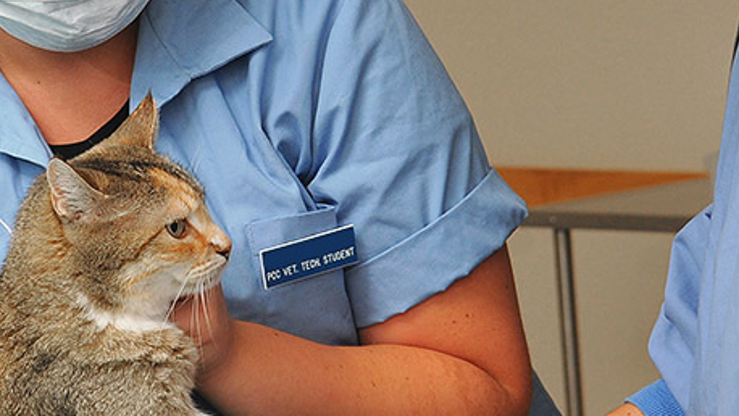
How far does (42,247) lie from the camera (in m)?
1.48

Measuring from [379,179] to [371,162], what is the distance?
0.02m

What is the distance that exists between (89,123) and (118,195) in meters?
0.27

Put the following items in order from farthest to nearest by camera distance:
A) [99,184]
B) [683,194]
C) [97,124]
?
[683,194], [97,124], [99,184]

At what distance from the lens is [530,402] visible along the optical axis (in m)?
1.72

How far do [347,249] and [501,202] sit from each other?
0.61 feet

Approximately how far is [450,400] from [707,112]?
2.86 metres

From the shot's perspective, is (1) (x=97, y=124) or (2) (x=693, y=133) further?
(2) (x=693, y=133)

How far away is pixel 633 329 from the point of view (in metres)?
4.57

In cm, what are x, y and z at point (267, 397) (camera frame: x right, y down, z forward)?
(-10, 19, 150)

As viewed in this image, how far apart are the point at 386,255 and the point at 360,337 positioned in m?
0.11

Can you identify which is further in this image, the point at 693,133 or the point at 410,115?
the point at 693,133

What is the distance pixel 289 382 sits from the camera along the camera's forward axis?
150 cm

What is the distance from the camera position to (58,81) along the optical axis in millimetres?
1696

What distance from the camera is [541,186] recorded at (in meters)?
4.67

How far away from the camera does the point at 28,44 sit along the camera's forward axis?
1.67 meters

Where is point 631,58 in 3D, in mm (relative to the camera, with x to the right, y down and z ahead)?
(762, -434, 4394)

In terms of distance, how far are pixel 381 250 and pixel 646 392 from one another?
318 millimetres

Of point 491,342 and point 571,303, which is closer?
point 491,342

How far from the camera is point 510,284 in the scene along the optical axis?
172 cm

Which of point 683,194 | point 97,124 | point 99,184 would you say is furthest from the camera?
point 683,194

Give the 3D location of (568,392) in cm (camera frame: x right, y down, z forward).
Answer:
(55, 51, 415)

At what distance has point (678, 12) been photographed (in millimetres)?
4245
